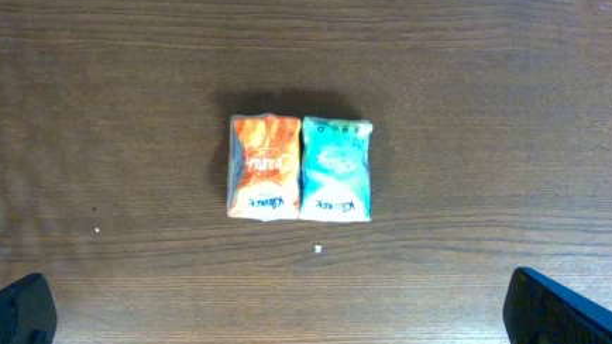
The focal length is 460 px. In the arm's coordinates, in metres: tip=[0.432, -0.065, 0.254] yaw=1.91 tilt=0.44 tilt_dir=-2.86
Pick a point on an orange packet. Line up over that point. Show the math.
Orange packet: at (264, 143)
Spot straight below the gripper: (272, 175)
Error right in the picture ≈ -0.007 m
Error up in the picture ≈ 0.024 m
Picture right, in the arm's axes = (cos(yaw), sin(yaw)) = (cos(1.91), sin(1.91)) = (-0.333, 0.943)
Picture up, in the arm's axes = (-sin(yaw), cos(yaw)) = (-0.943, -0.333)
Move = error right · picture right + error up · picture up = -0.007 · (-0.333, 0.943) + 0.024 · (-0.943, -0.333) = (-0.020, -0.015) m
Goal = tip + move = (0.432, -0.065) + (-0.020, -0.015) = (0.412, -0.080) m
Length of the move = √((-0.020)² + (-0.015)²) = 0.025 m
Lined up before the move (within 0.02 m)? 0.025 ≥ 0.02, so no
